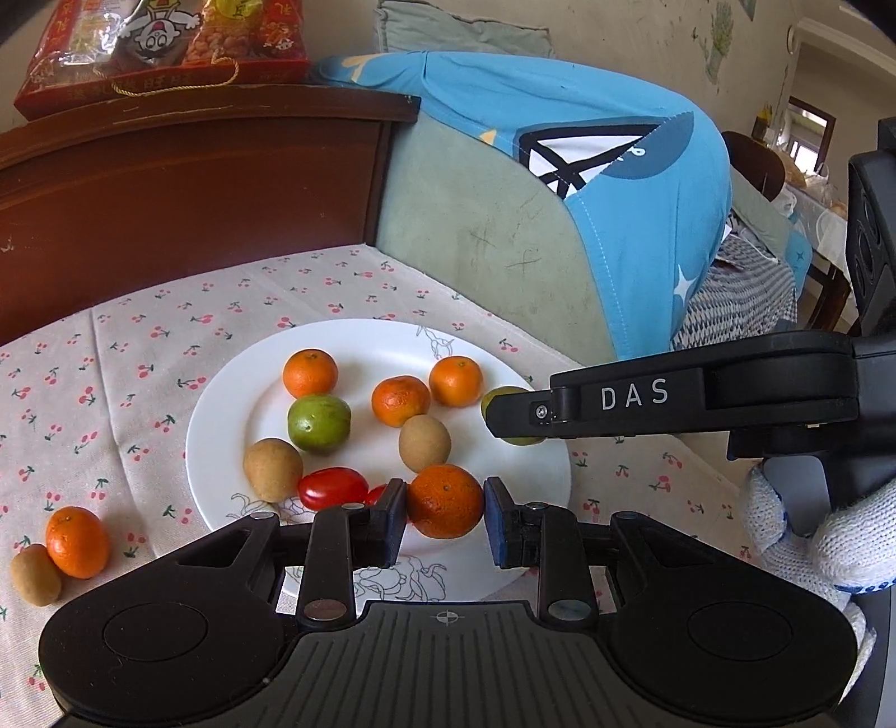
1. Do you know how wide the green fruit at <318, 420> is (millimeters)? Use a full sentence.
Measured across, the green fruit at <318, 420> comes to 30 mm.
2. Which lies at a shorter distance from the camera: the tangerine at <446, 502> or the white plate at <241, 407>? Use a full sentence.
Out of the tangerine at <446, 502> and the white plate at <241, 407>, closest to the camera is the tangerine.
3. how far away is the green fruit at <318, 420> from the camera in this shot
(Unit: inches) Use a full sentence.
Along the camera's viewing axis, the green fruit at <318, 420> is 7.4 in out.
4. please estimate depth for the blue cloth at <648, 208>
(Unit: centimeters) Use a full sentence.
Along the camera's viewing axis, the blue cloth at <648, 208> is 22.4 cm out.
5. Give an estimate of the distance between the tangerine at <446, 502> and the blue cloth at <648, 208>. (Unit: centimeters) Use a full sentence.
The estimated distance from the blue cloth at <648, 208> to the tangerine at <446, 502> is 21.5 cm.
